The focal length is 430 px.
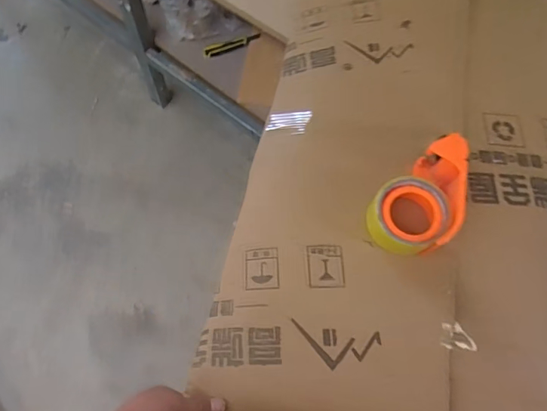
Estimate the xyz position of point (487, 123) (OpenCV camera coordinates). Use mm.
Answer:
(307, -118, 644)

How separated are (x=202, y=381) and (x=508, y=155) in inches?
20.63

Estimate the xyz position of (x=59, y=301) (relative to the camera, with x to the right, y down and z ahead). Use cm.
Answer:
(-67.9, 30.3, 130.5)

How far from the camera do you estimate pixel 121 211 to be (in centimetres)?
145.8

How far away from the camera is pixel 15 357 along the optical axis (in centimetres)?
122.9

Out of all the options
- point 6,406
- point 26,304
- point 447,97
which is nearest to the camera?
point 447,97

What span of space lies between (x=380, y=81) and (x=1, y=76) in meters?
1.565

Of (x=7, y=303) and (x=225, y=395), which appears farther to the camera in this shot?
(x=7, y=303)

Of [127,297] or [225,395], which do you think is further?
[127,297]

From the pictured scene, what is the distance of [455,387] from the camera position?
0.521m

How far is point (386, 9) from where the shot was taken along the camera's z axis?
720 mm

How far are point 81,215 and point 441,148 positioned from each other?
1.244 metres

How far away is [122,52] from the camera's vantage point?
167.2cm

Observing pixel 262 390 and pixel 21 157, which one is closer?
pixel 262 390

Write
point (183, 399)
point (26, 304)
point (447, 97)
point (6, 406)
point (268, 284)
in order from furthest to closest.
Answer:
1. point (26, 304)
2. point (6, 406)
3. point (447, 97)
4. point (268, 284)
5. point (183, 399)

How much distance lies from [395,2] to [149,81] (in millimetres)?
991

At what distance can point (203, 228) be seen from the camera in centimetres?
145.6

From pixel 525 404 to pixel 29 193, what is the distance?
1.490 metres

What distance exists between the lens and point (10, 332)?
1.266 m

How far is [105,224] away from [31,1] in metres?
1.001

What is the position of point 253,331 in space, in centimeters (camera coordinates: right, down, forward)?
(-2.5, 15.7, 53.3)

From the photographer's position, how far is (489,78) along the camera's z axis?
66.4 centimetres

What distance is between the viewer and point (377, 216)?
1.764 ft
